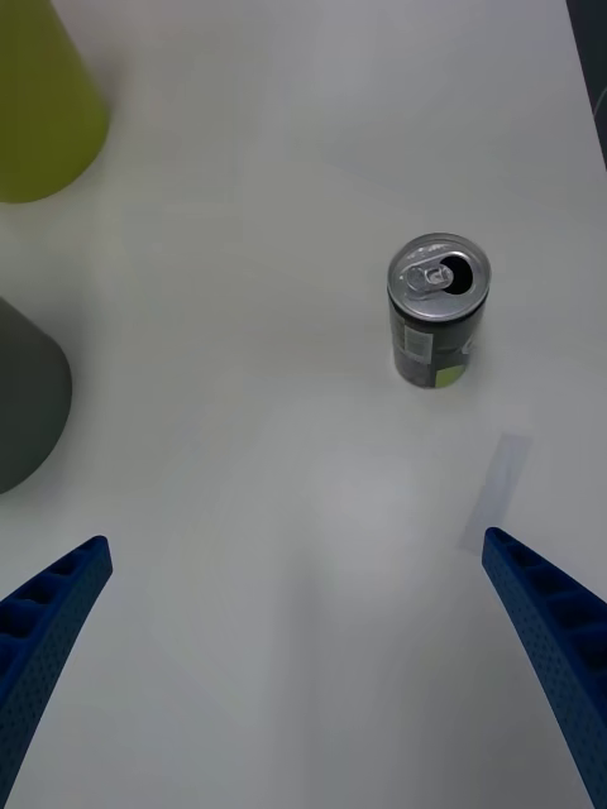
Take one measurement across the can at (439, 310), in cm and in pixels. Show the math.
True span ≈ 5.1 cm
Opposite edges: (389, 298), (480, 321)
Span in pixels = sqrt((480 - 389)^2 + (321 - 298)^2) = 94 px
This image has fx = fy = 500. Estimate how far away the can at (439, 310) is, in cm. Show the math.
Distance = focal length * true span / span in pixels = 500 * 5.1 / 94 = 27.1 cm
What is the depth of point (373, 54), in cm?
44.4
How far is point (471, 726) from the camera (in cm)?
27.5
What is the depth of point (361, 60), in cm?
44.5
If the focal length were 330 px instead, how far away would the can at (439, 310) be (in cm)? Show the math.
Distance = focal length * true span / span in pixels = 330 * 5.1 / 94 = 17.9 cm
